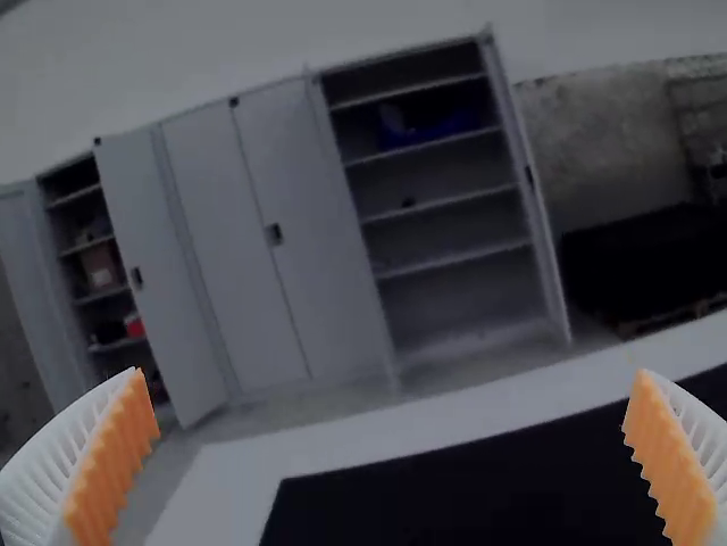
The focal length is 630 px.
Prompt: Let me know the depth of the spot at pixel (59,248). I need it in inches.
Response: The camera sees the spot at pixel (59,248) at a depth of 137.6 inches.

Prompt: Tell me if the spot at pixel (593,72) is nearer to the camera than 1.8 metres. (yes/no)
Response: No.

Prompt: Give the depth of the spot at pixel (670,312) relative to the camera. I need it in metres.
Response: The camera is separated from the spot at pixel (670,312) by 3.137 metres.

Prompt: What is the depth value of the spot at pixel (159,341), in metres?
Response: Seen from the camera, the spot at pixel (159,341) lies at a depth of 3.216 metres.

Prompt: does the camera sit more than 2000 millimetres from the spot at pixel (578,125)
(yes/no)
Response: Yes.

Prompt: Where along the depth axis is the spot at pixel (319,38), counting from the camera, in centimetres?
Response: The spot at pixel (319,38) lies at roughly 344.9 centimetres from the camera.

